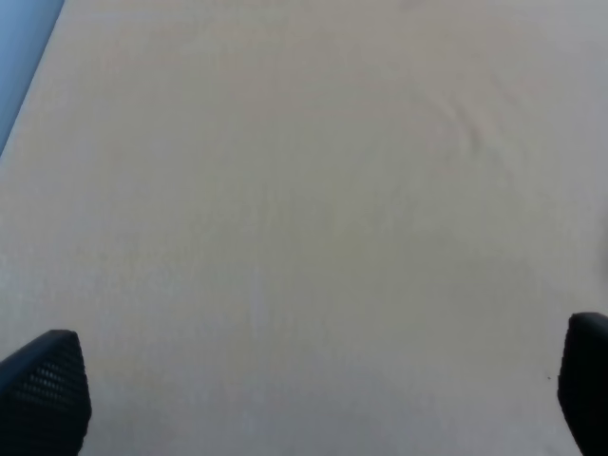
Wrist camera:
> Using depth, how far is pixel <106, 342> from pixel <67, 272>?
about 6.3 centimeters
> Using depth, how far is pixel <414, 414> from pixel <219, 407>?
about 11.8 centimeters
> Using depth, how far is pixel <552, 159> from pixel <351, 346>?
about 22.0 centimeters
> what depth is pixel <219, 407> at
about 35.4 centimeters
> Which one is farther, camera-wise: pixel <552, 159> or pixel <414, 414>?
pixel <552, 159>
